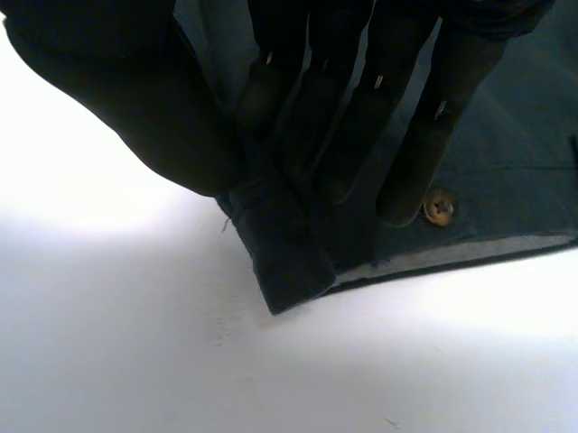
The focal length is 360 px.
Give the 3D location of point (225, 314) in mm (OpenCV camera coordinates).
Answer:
(-31, 52, 183)

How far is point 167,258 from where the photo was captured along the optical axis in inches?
7.48

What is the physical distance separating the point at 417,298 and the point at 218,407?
0.383 feet

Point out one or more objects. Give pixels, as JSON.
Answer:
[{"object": "small brown button", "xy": [440, 207]}]

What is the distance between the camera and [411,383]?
180 millimetres

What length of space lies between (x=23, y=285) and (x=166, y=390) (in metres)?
0.09

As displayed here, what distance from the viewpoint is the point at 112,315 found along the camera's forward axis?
18.2 cm

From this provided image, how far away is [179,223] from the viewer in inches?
7.68

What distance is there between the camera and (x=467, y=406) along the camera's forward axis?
0.18 meters

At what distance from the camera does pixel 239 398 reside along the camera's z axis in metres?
0.17

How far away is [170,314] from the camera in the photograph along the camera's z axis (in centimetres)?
18.3

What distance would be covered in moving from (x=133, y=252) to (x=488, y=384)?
0.650 feet

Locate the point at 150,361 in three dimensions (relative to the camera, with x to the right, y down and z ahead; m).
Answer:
(-0.068, 0.074, 0.177)

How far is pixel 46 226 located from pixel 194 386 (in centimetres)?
11.8

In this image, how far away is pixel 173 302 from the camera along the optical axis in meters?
0.18
